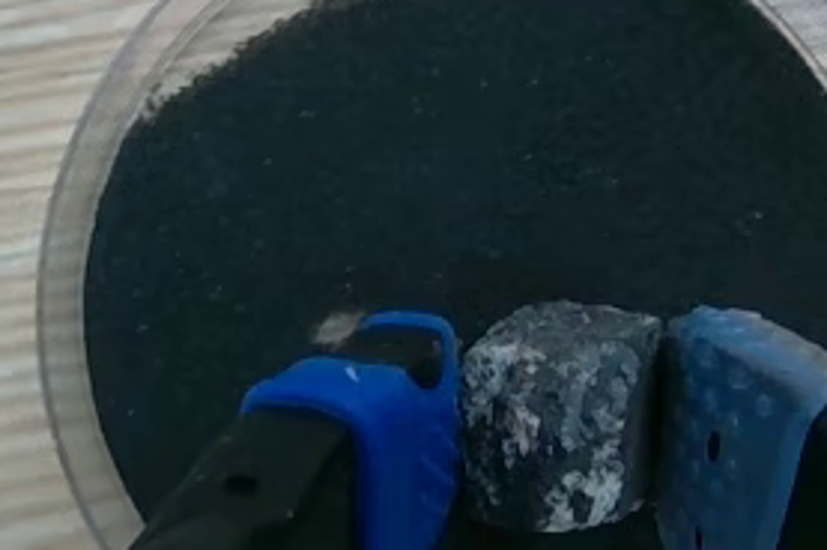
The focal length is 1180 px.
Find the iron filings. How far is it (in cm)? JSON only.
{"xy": [470, 133], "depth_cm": 12.9}
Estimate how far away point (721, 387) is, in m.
0.126
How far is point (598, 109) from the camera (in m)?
0.129
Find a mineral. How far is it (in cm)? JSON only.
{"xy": [544, 399], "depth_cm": 13.6}
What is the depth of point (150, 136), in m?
0.128
